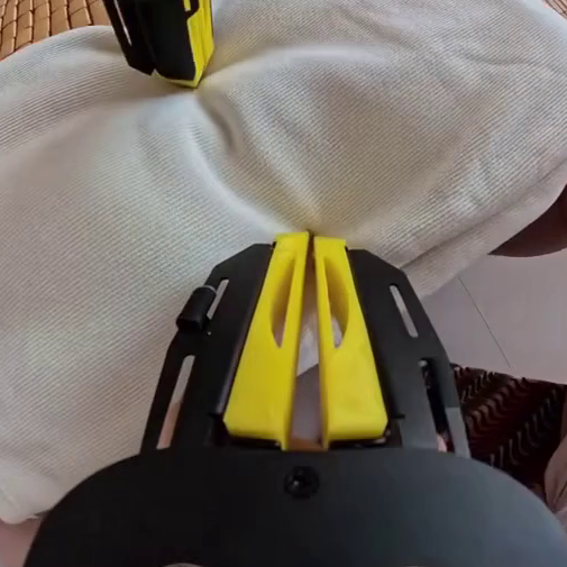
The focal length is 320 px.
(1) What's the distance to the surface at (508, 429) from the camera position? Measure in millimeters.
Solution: 310 mm
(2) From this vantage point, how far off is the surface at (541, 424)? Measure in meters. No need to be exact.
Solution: 0.27 m
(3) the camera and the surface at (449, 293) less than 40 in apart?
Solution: Yes
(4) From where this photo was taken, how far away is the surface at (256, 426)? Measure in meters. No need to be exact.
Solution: 0.07 m
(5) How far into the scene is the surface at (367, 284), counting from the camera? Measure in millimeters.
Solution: 97 mm
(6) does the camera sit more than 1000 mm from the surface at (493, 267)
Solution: No
